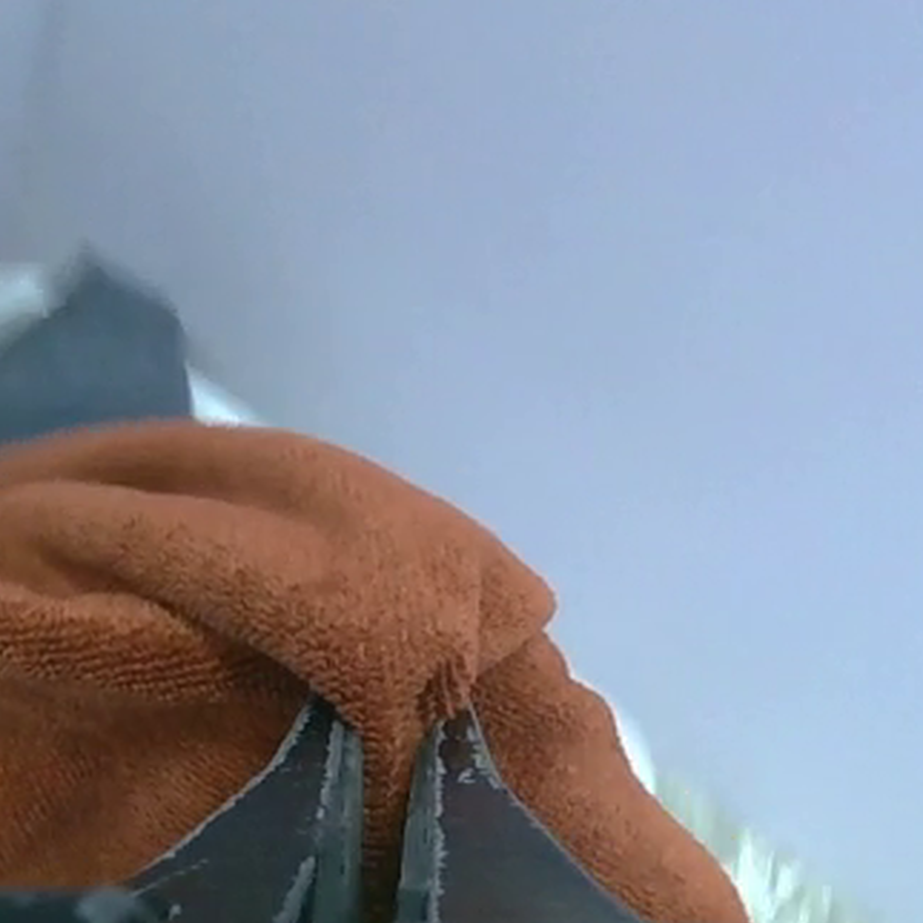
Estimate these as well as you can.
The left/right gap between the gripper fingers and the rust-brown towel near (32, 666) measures 4.1 centimetres left.
